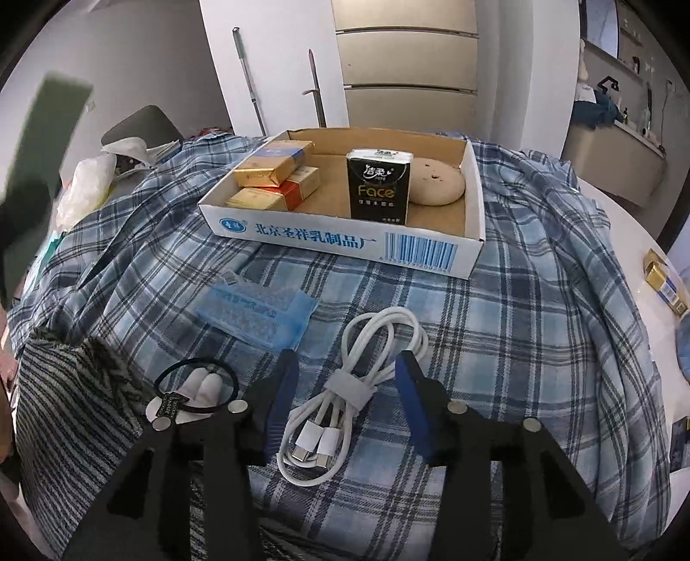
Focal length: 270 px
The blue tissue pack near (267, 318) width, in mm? ~37 millimetres
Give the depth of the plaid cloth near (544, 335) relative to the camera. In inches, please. ~5.7 inches
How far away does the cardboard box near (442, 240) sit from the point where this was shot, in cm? ~16.1 centimetres
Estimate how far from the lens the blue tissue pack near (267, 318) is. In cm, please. ~15.0 centimetres
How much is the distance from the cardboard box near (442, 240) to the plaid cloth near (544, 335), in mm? ~102 millimetres
